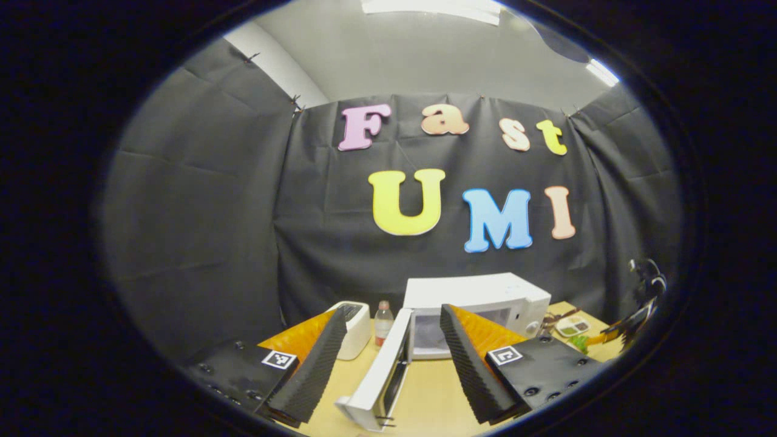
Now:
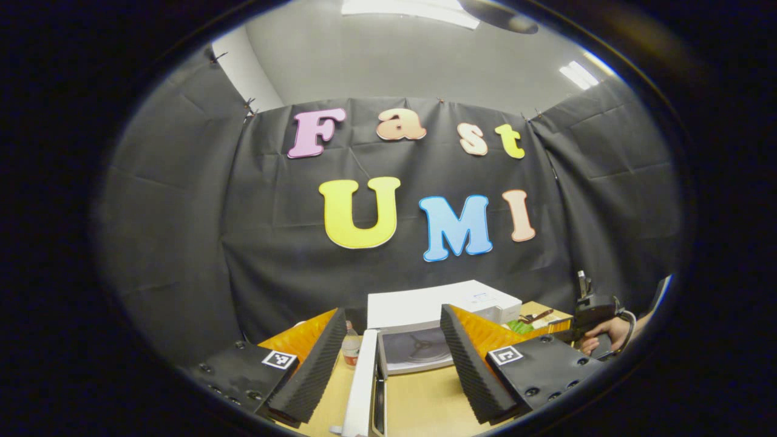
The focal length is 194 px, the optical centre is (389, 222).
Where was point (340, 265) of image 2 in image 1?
[385, 250]
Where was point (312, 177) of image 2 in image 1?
[362, 168]
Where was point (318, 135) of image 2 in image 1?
[366, 129]
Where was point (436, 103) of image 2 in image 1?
[477, 99]
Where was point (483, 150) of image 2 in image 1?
[525, 146]
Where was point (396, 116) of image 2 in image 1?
[439, 112]
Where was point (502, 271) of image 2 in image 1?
[541, 266]
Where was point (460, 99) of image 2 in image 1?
[500, 94]
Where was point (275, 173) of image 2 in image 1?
[326, 163]
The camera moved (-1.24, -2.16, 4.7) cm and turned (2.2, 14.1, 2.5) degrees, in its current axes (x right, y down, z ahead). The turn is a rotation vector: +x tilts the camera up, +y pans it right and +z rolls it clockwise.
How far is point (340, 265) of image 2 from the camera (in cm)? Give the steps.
Same point in image 1: (385, 250)
Lens distortion: too large to triangulate
Estimated depth ≈ 74.3 cm
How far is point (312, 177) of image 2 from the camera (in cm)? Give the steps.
Same point in image 1: (362, 168)
Lens distortion: too large to triangulate
Estimated depth ≈ 79.1 cm
